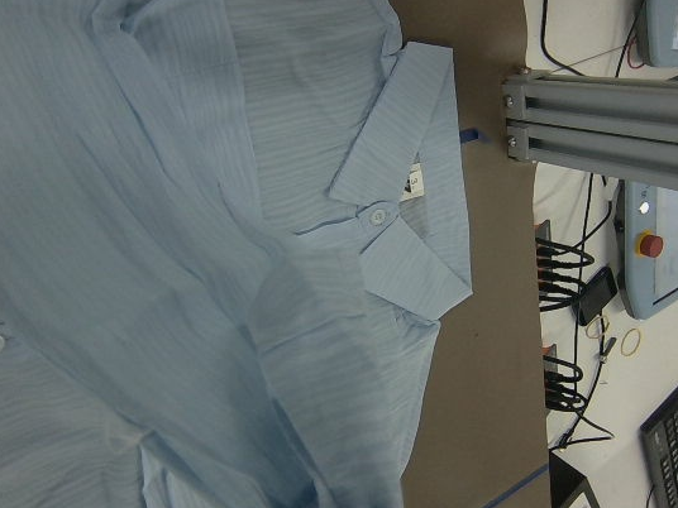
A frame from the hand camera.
Along the camera's viewing axis, the point at [301, 9] is 36.6 cm out.
Of the point at [132, 9] and the point at [626, 86], the one in front from the camera's view is the point at [132, 9].
Looking through the camera, the point at [543, 235] is about 65.8 cm away.
Along the camera's viewing axis, the point at [676, 123] is 35.2 cm out.
Measured from the camera, the closer of the point at [67, 177] and the point at [450, 100] is the point at [67, 177].
The estimated distance from the point at [450, 100] to the point at [132, 9] is 23.0 cm.
The segment joining the point at [301, 9] and the point at [543, 235] has a length of 40.8 cm.
The actual distance between the point at [626, 86] and the point at [676, 123] is close to 4.2 cm.
